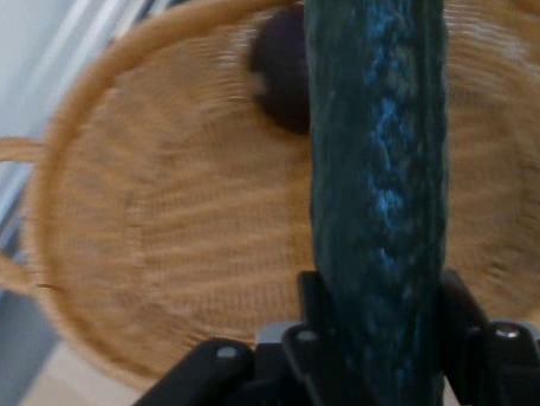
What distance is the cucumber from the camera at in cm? 15.9cm
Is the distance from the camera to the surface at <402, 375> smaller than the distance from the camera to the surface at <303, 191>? yes
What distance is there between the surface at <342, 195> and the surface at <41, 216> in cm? 34.4cm
